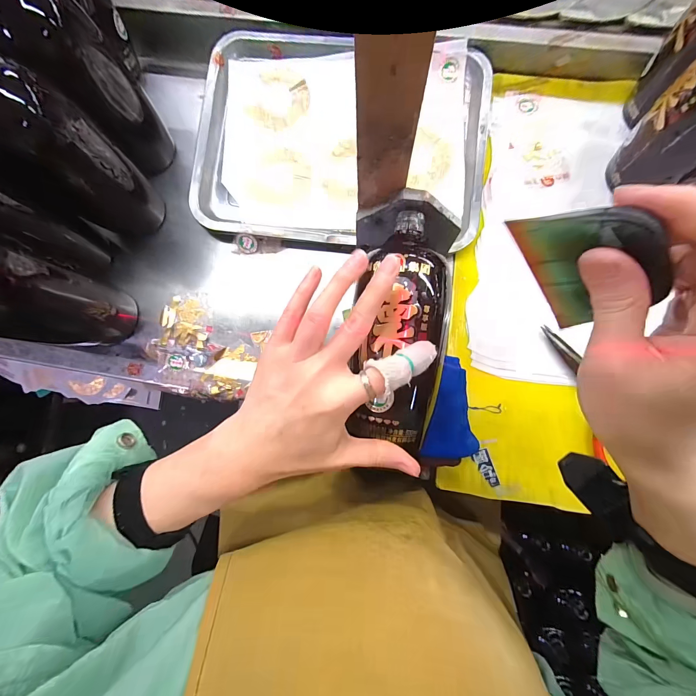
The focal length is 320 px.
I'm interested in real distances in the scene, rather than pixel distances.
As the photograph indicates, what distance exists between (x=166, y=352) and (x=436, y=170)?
398 millimetres

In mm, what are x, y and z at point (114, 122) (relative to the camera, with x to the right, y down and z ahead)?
(-264, -254, 357)

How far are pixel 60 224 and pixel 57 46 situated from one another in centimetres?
15.9

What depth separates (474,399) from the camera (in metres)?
0.356

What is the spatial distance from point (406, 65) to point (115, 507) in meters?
0.337

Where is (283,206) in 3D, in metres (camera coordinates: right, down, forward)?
(-0.081, -0.179, 0.402)

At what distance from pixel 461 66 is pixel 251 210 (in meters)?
0.315

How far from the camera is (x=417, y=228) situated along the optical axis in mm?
273

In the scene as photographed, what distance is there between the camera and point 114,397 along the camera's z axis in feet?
2.195

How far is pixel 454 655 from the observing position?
0.154m

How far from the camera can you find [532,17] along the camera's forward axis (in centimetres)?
39.1

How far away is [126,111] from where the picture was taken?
0.359 m

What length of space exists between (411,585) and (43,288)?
1.342 ft

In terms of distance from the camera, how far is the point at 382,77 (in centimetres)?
17.4

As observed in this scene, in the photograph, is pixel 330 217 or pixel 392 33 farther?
pixel 330 217

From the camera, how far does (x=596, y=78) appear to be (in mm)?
389

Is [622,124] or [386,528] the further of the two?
[622,124]

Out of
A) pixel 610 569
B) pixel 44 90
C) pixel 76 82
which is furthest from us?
pixel 76 82

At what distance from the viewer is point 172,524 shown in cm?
22.8

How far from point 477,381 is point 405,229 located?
0.631 feet

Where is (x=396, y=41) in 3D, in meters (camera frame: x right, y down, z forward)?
(0.025, -0.156, 0.161)

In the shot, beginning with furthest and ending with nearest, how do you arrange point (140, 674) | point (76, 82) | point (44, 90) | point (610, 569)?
1. point (76, 82)
2. point (44, 90)
3. point (610, 569)
4. point (140, 674)

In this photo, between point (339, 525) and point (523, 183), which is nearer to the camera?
point (339, 525)
